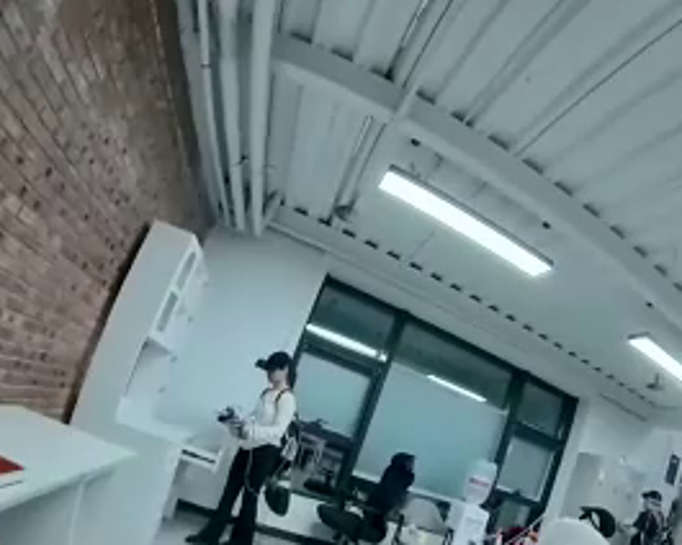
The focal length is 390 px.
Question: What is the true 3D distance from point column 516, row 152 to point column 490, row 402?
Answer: Estimated: 10.0 ft.

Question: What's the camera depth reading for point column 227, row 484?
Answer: 8.7 ft.

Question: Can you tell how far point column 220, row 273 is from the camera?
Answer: Around 12.3 ft.

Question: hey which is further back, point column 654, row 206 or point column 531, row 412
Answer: Point column 531, row 412 lies farther out.

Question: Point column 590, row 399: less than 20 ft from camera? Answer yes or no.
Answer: yes

